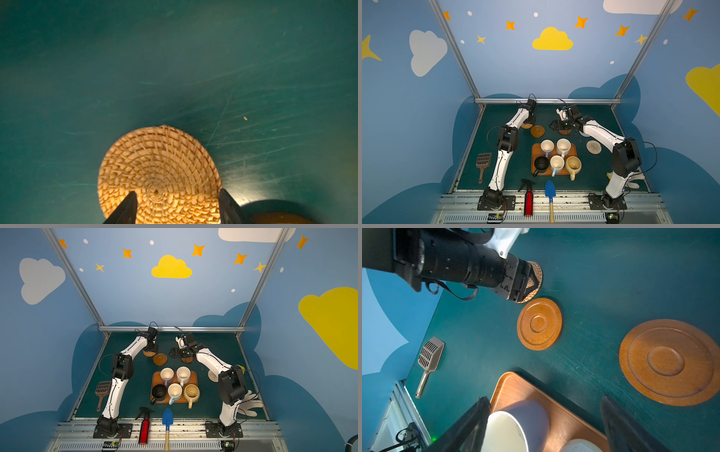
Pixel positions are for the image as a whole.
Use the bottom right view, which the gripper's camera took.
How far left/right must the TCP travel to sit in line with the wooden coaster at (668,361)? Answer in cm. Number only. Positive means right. +18.1
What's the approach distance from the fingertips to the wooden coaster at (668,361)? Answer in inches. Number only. 3.0
